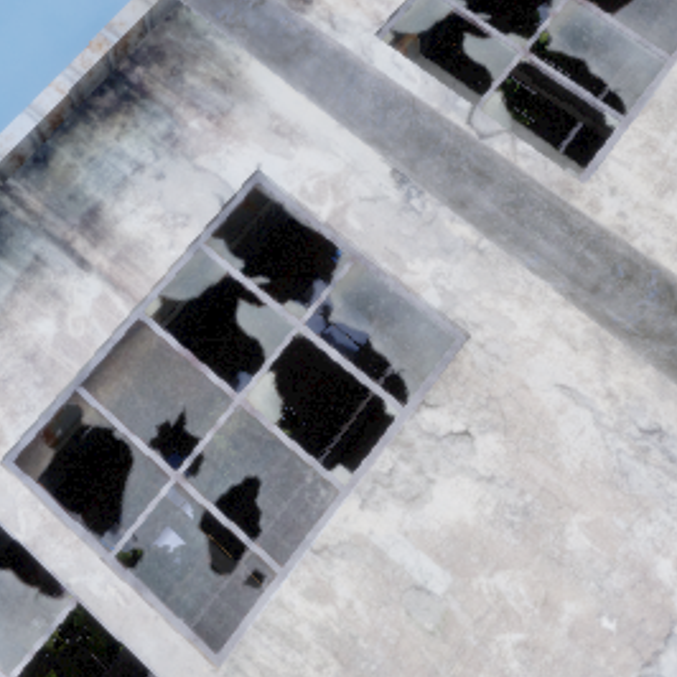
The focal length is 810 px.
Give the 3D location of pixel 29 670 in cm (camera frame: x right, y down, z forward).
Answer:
(-1126, 1167, 3001)

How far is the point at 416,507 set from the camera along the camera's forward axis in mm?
7850

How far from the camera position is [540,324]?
8243mm

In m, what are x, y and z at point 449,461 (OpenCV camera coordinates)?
(0.94, 1.05, 7.95)

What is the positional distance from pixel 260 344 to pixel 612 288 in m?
23.0

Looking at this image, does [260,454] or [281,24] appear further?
[260,454]

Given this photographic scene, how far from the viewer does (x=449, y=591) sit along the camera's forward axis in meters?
7.79

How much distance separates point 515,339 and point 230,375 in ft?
60.9

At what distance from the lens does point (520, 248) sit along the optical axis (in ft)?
11.7

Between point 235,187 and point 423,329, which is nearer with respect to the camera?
point 235,187

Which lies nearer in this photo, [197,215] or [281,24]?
[281,24]

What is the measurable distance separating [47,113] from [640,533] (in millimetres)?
6696

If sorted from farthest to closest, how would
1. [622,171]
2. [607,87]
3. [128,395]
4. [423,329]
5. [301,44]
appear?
[607,87]
[423,329]
[128,395]
[622,171]
[301,44]

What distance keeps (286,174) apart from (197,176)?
2.97 feet

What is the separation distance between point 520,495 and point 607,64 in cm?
2511

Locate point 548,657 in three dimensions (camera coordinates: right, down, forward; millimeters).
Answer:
(1691, 2626, 7832)

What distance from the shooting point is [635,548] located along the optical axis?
8.06 meters

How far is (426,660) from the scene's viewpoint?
7689 millimetres

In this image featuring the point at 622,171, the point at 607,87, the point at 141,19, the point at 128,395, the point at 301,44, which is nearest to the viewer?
the point at 301,44

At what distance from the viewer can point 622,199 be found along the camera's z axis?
8.53 m

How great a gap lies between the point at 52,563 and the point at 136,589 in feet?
2.58

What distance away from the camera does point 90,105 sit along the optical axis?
795 centimetres

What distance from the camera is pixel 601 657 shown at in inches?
311
